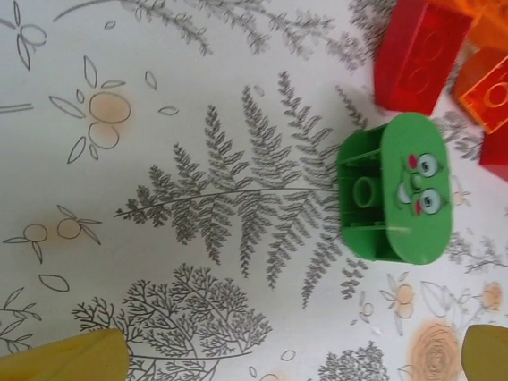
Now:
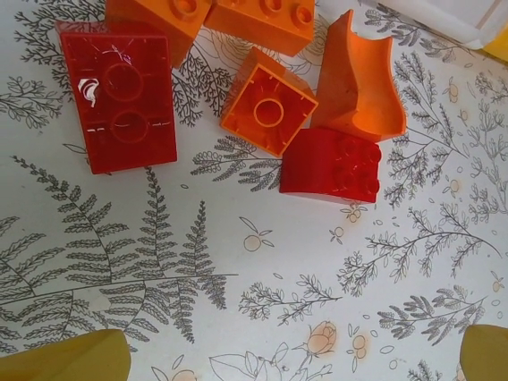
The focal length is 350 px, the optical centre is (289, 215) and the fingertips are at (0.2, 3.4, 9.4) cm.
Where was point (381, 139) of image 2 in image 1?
out of view
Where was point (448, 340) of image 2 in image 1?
out of view
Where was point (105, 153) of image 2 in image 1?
[397, 96]
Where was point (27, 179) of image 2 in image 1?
[340, 104]
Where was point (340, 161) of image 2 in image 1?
out of view
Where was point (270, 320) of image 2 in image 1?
[460, 266]
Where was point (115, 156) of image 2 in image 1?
[402, 100]
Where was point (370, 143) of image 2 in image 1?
out of view
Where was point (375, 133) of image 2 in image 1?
out of view
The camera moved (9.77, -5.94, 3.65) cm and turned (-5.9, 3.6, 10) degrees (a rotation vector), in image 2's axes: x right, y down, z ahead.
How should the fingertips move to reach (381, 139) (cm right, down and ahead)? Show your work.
In image 1: out of view, so can't triangulate
Depth by eye ≈ 17.6 cm
Right of the camera = (x - centre x) * depth / focal length = (381 - 289) * 17.6 / 350 = 4.6 cm
Down from the camera = (y - centre y) * depth / focal length = (139 - 215) * 17.6 / 350 = -3.8 cm
Offset = (right, down, depth) - fingertips = (4.6, -3.8, 17.6) - (0.2, 3.4, 9.4) = (4.4, -7.2, 8.2) cm
Would closing now pinch that exact spot? no
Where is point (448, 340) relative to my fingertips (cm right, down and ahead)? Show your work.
In image 1: out of view, so can't triangulate
Depth by eye ≈ 23.6 cm
Right of the camera ≈ 10.9 cm
Down from the camera ≈ 8.5 cm
Offset = (right, down, depth) - fingertips = (10.9, 8.5, 23.6) - (0.2, 3.4, 9.4) = (10.7, 5.1, 14.2) cm
Would closing now pinch that exact spot? no
